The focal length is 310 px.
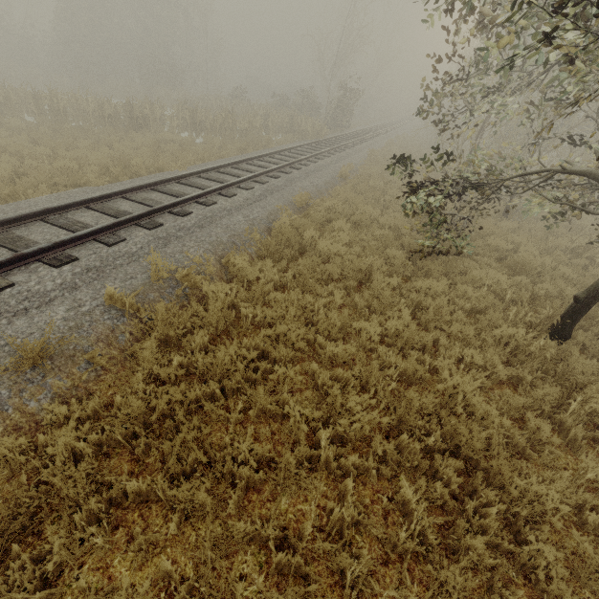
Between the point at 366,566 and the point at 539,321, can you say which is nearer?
the point at 366,566

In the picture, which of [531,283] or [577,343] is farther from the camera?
[531,283]

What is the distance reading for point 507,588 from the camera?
2.98 metres

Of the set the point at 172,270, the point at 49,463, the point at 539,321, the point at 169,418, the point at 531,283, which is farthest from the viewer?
the point at 531,283

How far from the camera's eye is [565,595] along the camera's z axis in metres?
3.01

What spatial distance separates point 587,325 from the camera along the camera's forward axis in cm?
678

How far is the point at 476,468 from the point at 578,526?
3.71 ft

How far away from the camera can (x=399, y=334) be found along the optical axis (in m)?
5.61

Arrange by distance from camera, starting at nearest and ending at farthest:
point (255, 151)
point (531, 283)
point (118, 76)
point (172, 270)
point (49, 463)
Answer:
point (49, 463)
point (172, 270)
point (531, 283)
point (255, 151)
point (118, 76)

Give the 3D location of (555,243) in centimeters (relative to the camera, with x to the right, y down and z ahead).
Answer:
(847, -186, 1020)

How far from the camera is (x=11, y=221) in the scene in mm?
6081

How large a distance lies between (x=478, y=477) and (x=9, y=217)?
8980 millimetres

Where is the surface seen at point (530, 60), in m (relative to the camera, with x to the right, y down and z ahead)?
(2.76, -2.86, 3.66)

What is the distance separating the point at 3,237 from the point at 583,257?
47.9ft

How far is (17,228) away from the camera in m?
6.18

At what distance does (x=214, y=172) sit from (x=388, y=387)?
10028 millimetres

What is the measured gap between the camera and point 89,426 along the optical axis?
3442 mm

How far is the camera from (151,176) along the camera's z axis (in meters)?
10.5

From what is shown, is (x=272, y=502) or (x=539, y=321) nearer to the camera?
(x=272, y=502)

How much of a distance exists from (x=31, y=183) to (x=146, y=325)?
23.9 ft
